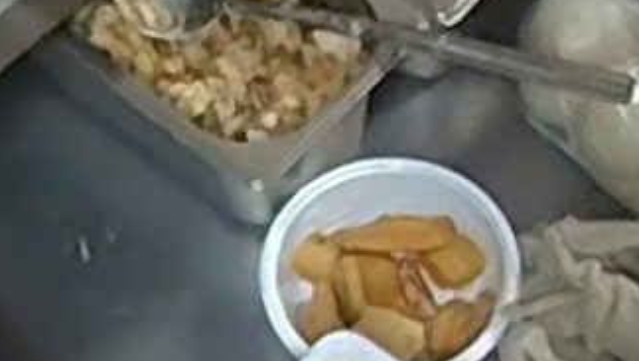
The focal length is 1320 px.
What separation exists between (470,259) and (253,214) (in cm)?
16.1

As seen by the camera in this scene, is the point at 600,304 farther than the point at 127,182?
No

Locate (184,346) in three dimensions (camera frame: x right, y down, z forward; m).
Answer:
(-0.096, 0.118, 0.950)

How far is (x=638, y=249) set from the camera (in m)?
0.874

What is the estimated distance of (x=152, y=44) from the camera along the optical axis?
36.40 inches

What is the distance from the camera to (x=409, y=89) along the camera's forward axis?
105.1cm

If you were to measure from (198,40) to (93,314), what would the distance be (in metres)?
0.214

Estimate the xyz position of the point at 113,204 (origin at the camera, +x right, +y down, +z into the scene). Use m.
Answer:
(-0.151, 0.018, 0.989)

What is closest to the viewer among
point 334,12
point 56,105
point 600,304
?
point 600,304

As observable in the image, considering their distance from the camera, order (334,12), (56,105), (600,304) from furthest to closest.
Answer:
(56,105) → (334,12) → (600,304)

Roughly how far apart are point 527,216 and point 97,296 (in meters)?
0.333

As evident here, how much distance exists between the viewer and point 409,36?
87.2 cm

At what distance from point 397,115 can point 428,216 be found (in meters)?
0.153

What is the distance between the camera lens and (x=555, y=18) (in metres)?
0.942

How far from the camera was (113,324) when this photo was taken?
0.969 m

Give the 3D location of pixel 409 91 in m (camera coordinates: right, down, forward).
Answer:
(0.071, -0.070, 1.052)

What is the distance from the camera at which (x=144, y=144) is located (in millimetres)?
990

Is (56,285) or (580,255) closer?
(580,255)

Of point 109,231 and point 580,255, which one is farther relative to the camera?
point 109,231

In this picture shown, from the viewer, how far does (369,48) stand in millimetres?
889

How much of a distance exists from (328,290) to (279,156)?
0.105 meters

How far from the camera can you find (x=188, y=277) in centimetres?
96.9

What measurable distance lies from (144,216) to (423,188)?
0.211m
